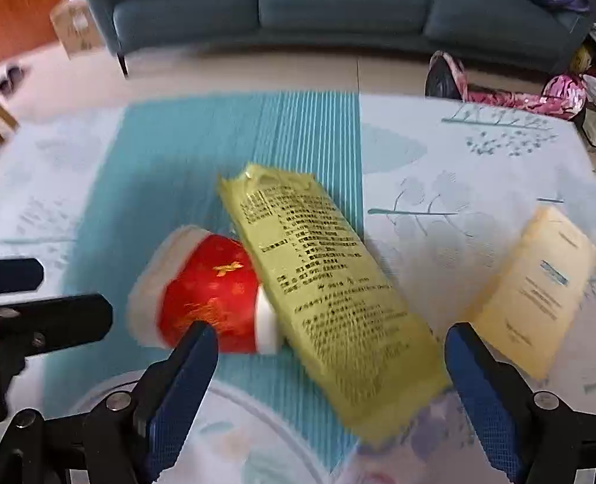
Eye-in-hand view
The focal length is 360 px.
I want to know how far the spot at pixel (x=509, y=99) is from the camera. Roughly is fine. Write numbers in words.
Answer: four feet
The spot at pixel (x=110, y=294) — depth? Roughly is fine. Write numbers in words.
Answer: one foot
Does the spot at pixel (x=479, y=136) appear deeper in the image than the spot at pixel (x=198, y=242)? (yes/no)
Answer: yes
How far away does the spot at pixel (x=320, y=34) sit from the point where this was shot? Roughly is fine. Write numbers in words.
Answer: four feet
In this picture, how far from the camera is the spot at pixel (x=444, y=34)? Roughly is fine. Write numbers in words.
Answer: four feet
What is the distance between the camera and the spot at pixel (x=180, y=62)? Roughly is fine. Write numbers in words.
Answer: five feet
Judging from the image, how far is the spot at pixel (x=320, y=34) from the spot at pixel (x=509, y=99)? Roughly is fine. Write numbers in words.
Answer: three feet
